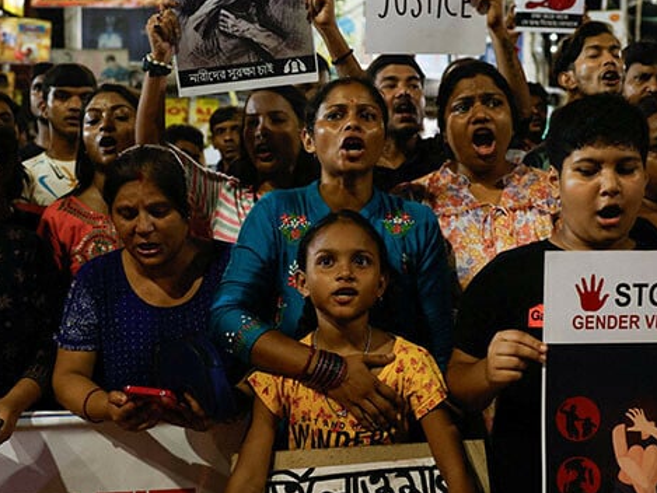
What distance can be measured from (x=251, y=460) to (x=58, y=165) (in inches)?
118

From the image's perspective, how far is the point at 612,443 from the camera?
277 centimetres

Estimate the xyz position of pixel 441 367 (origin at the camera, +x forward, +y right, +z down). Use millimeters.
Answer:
(3463, 387, 414)

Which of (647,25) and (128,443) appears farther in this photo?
(647,25)

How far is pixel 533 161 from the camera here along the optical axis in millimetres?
4812

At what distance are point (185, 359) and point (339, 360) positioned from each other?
0.47m

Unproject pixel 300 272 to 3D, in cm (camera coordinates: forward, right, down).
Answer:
(350, -10, 9)

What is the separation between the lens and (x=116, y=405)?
10.4ft

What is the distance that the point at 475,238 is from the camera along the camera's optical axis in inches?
155

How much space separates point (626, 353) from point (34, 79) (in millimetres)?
5196

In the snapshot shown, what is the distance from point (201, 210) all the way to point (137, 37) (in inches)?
740

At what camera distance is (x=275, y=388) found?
317cm

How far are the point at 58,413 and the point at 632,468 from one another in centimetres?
189

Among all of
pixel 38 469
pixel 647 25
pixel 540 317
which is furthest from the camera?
pixel 647 25

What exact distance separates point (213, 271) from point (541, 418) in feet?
4.39

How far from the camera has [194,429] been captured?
3357mm

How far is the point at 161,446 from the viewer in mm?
3505

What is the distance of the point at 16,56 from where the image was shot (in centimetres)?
1678

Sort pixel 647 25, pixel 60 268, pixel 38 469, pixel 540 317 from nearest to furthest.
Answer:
pixel 540 317
pixel 38 469
pixel 60 268
pixel 647 25

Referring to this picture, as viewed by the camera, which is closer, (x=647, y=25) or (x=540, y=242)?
(x=540, y=242)

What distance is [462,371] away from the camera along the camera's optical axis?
290 centimetres

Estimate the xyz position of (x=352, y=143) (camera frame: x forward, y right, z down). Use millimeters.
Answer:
(3605, 85, -364)
